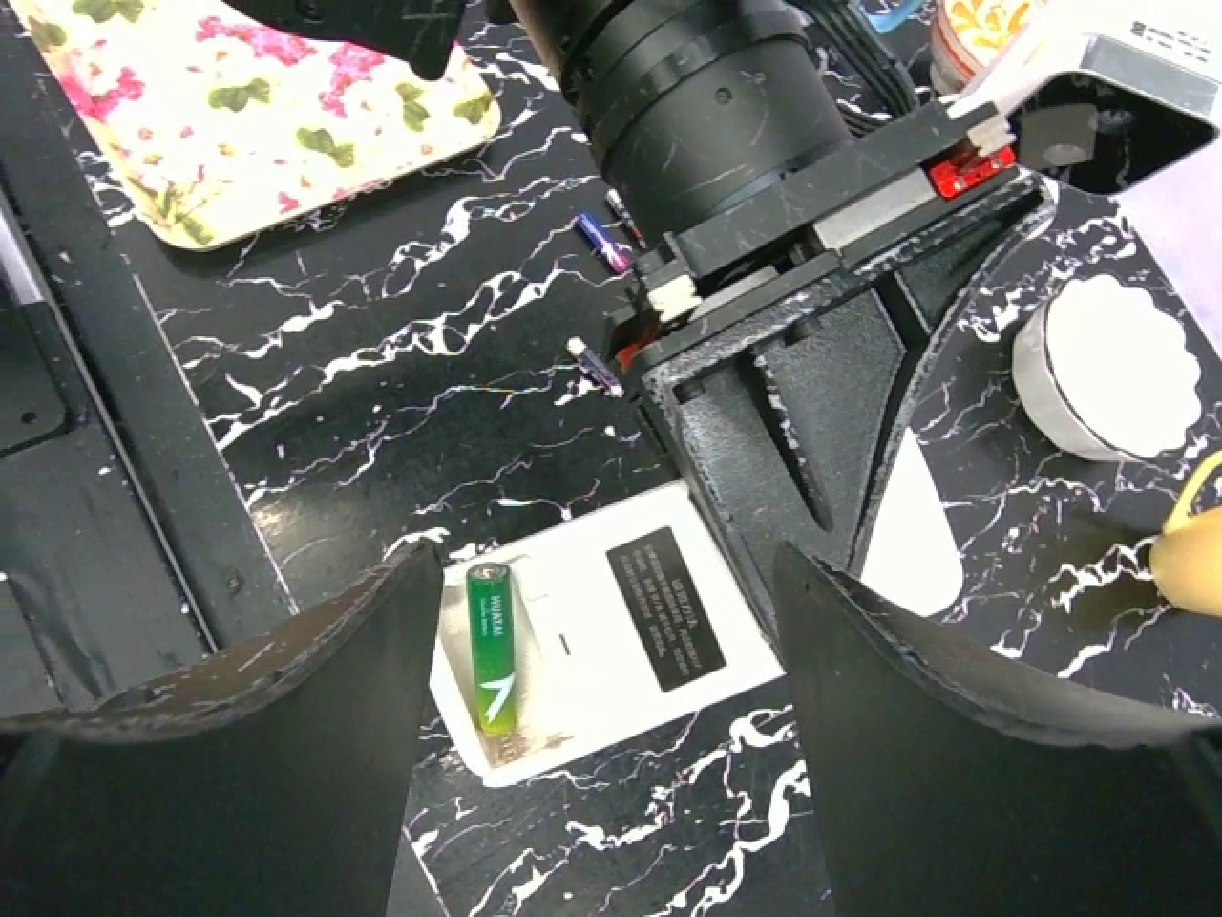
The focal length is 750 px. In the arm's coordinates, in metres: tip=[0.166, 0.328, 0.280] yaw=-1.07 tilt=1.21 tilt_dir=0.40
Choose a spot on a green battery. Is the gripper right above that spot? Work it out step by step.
Green battery: at (489, 581)
Going straight down, the gripper lands at: (578, 590)
Error right in the image ~ -0.022 m
Error up in the image ~ 0.002 m
Image right, in the arm's axes = (cos(yaw), sin(yaw)) = (cos(-1.07), sin(-1.07)) = (0.480, -0.877)
Image up, in the arm's axes = (-sin(yaw), cos(yaw)) = (0.877, 0.480)
Move = error right * image right + error up * image up = -0.022 * (0.480, -0.877) + 0.002 * (0.877, 0.480) = (-0.009, 0.020) m
Target = tip + move = (0.166, 0.328) + (-0.009, 0.020) = (0.157, 0.348) m
Length of the move = sqrt((-0.009)**2 + 0.020**2) = 0.022 m
Lined up (within 0.02 m)? 0.022 >= 0.02, so no
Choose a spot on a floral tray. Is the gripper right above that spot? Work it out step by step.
Floral tray: at (235, 125)
Going straight down, the gripper lands at: (578, 590)
Error right in the image ~ -0.165 m
Error up in the image ~ 0.297 m
Image right, in the arm's axes = (cos(yaw), sin(yaw)) = (cos(-1.07), sin(-1.07)) = (0.480, -0.877)
Image up, in the arm's axes = (-sin(yaw), cos(yaw)) = (0.877, 0.480)
Move = error right * image right + error up * image up = -0.165 * (0.480, -0.877) + 0.297 * (0.877, 0.480) = (0.181, 0.287) m
Target = tip + move = (0.166, 0.328) + (0.181, 0.287) = (0.347, 0.615) m
Length of the move = sqrt(0.181**2 + 0.287**2) = 0.339 m
Lined up (within 0.02 m)? 0.339 >= 0.02, so no
